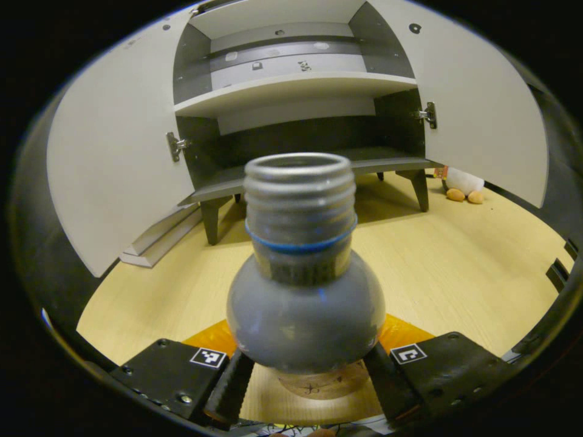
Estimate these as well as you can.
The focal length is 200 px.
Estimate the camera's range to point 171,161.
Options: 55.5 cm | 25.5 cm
25.5 cm
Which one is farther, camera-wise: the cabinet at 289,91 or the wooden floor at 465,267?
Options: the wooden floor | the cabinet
the cabinet
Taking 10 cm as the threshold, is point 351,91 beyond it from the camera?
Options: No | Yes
Yes
